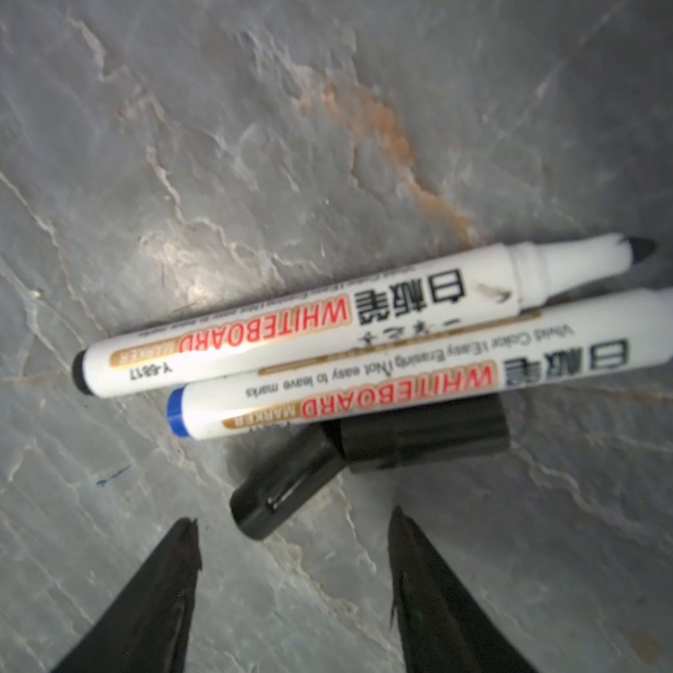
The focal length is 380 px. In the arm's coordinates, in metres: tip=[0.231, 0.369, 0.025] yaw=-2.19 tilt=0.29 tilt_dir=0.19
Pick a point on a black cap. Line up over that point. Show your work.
Black cap: pixel (456, 428)
Spot straight below the gripper: (298, 502)
Error right in the picture ≈ 0.036 m
Error up in the picture ≈ 0.032 m
Picture right, in the arm's axes = (cos(yaw), sin(yaw)) = (cos(-2.19), sin(-2.19)) = (-0.580, -0.814)
Picture up, in the arm's axes = (-sin(yaw), cos(yaw)) = (0.814, -0.580)
Move = error right · picture right + error up · picture up = 0.036 · (-0.580, -0.814) + 0.032 · (0.814, -0.580) = (0.005, -0.048) m
Target = tip + move = (0.231, 0.369) + (0.005, -0.048) = (0.236, 0.321) m
Length of the move = √(0.005² + (-0.048)²) = 0.048 m
Already lined up (within 0.02 m)? 0.048 ≥ 0.02, so no
